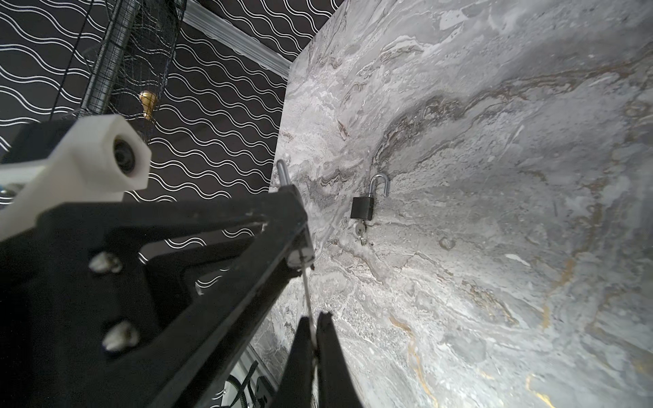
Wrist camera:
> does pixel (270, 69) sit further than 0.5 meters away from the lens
yes
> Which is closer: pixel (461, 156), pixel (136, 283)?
pixel (136, 283)
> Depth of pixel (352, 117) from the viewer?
around 0.373 meters
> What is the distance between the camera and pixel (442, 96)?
around 0.246 meters
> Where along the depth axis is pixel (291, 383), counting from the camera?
around 0.062 meters
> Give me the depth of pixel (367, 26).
around 0.387 meters
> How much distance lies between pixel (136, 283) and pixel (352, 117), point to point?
around 0.354 meters
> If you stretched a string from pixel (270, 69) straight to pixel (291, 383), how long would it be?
around 0.792 meters
